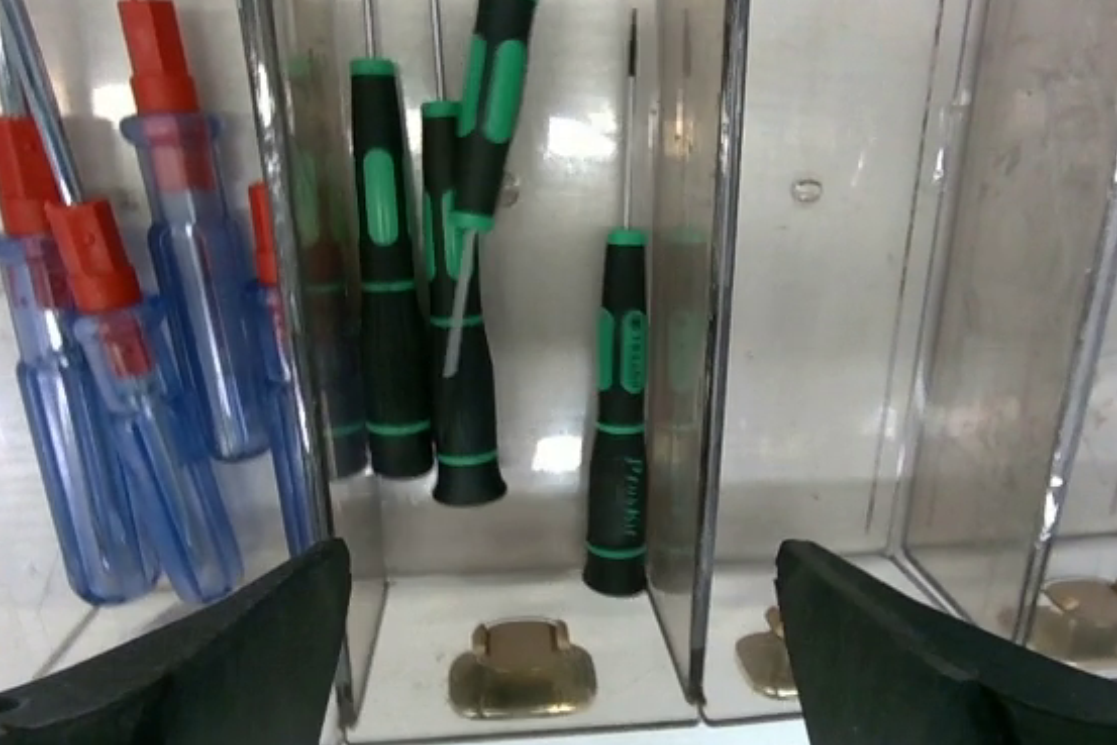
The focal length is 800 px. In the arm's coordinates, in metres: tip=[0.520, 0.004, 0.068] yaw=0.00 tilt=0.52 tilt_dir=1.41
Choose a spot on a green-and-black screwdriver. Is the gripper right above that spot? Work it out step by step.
Green-and-black screwdriver: at (621, 467)
Where the gripper would land: (534, 429)
Gap right in the image ≈ 0.022 m
Gap up in the image ≈ -0.006 m
Image right, in the arm's axes = (cos(yaw), sin(yaw)) = (cos(0.00), sin(0.00)) = (1.000, 0.000)
Image up, in the arm's axes = (-sin(yaw), cos(yaw)) = (0.000, 1.000)
Move = gap right * image right + gap up * image up = 0.022 * (1.000, 0.000) + (-0.006) * (0.000, 1.000) = (0.022, -0.006) m
Goal = tip + move = (0.520, 0.004) + (0.022, -0.006) = (0.542, -0.002) m
Distance to move = sqrt(0.022^2 + (-0.006)^2) = 0.023 m
Lined up (within 0.02 m)? 0.023 >= 0.02, so no
